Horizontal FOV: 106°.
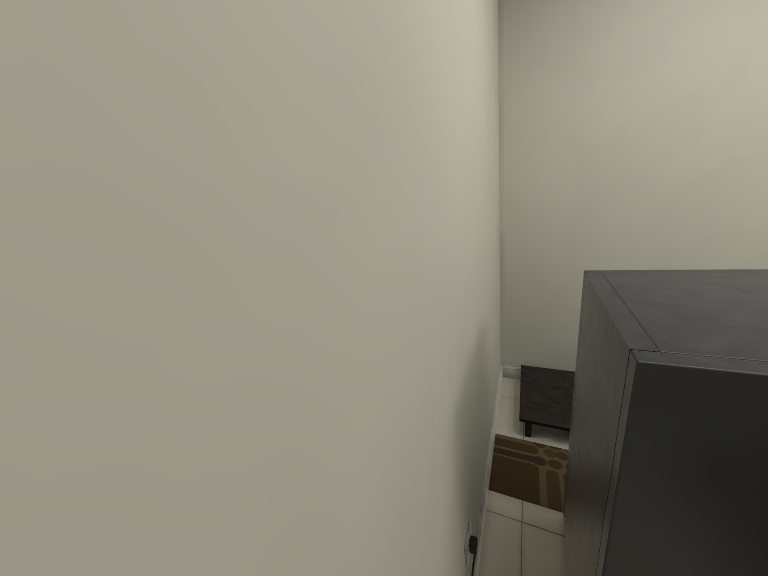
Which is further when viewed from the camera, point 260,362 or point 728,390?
point 728,390

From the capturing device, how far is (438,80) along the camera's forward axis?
0.548 m

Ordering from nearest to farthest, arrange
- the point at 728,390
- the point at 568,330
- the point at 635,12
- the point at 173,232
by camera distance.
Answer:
the point at 173,232 → the point at 728,390 → the point at 635,12 → the point at 568,330

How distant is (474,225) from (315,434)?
34.24 inches

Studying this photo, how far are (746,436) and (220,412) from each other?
2.378 feet

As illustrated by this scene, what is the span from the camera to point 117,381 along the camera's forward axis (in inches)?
4.84

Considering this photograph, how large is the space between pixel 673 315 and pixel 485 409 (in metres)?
0.924

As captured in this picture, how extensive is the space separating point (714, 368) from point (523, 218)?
4.933ft

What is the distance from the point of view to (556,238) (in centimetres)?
174.5

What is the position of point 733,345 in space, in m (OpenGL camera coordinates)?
(0.579, -0.095, -0.477)

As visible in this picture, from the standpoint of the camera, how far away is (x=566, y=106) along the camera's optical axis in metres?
1.523

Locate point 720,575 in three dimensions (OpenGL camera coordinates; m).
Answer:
(0.621, -0.530, -0.531)

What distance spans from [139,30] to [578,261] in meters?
2.058

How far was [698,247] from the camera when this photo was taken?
4.892ft

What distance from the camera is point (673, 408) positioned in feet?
1.548

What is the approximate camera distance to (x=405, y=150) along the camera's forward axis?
1.336 ft

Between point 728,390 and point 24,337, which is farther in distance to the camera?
point 728,390

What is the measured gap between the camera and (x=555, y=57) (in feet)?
4.846

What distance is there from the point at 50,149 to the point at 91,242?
0.034 metres

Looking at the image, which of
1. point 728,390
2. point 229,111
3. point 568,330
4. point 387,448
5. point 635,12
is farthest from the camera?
point 568,330

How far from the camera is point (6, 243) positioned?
0.096m

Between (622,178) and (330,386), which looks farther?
(622,178)

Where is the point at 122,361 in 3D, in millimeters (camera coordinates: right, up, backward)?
(-113, -32, -124)
